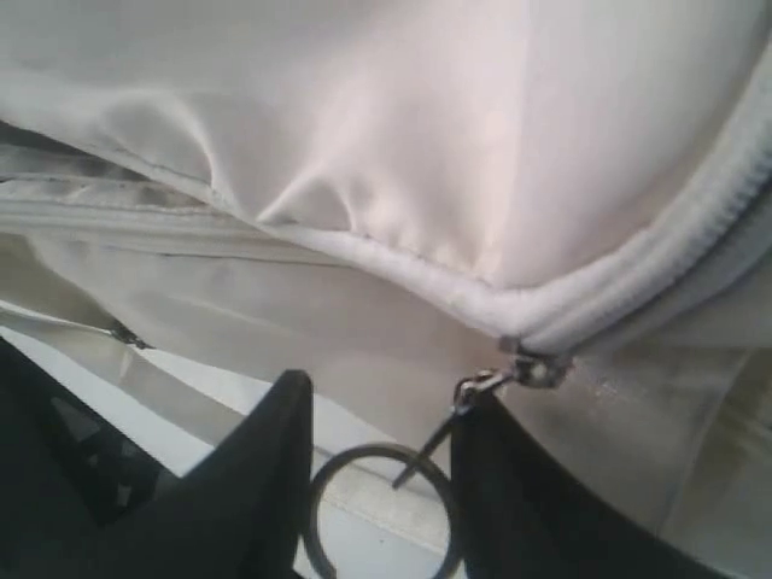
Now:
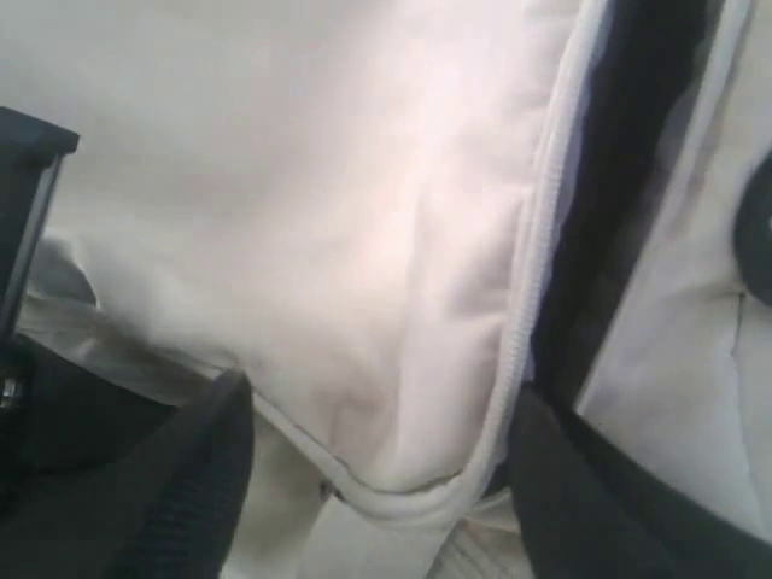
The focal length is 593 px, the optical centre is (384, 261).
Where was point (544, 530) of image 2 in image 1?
on the gripper
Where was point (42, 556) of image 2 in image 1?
on the gripper
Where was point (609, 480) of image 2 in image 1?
on the gripper
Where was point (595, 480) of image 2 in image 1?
on the gripper
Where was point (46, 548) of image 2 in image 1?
on the gripper
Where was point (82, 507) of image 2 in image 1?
on the gripper
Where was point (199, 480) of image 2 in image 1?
on the gripper
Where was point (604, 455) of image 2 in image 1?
on the gripper
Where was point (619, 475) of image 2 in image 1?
on the gripper
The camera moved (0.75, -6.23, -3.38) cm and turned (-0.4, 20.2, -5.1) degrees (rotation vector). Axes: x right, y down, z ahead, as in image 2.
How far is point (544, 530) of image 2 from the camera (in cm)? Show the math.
Match in image 1: it moves with the camera, so can't triangulate
Estimated depth ≈ 9.9 cm
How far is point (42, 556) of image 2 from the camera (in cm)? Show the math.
Match in image 1: it moves with the camera, so can't triangulate
Estimated depth ≈ 5.8 cm
